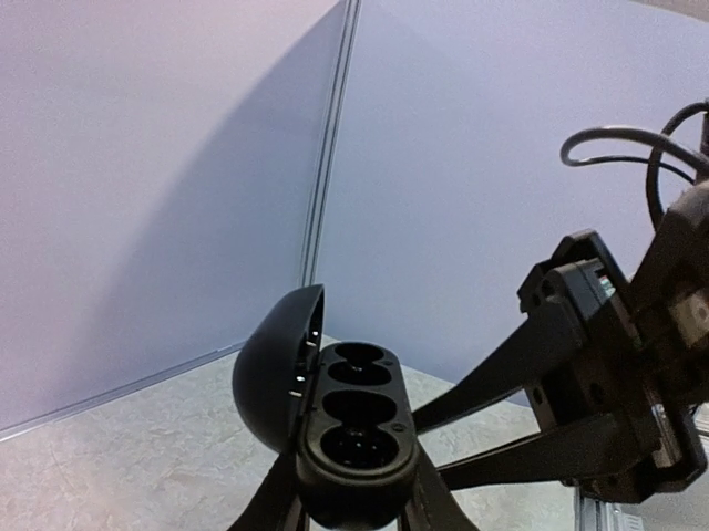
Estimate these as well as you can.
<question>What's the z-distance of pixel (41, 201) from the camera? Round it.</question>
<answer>15 inches</answer>
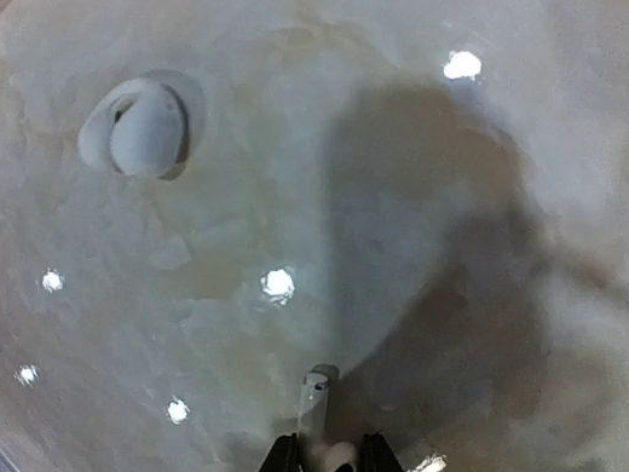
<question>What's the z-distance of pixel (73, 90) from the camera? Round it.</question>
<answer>4 inches</answer>
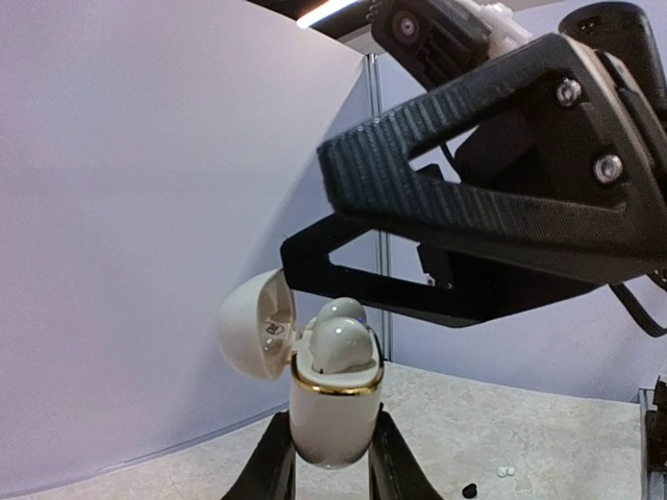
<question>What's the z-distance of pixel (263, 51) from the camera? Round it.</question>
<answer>29 inches</answer>
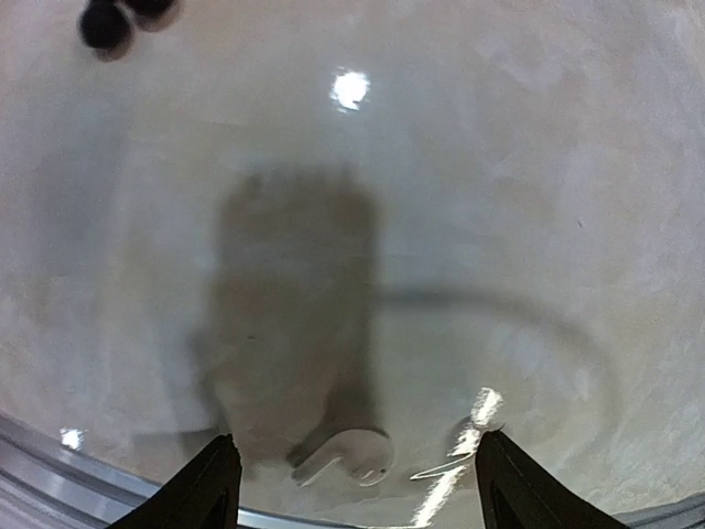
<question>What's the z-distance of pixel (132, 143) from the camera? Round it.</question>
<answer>3 inches</answer>
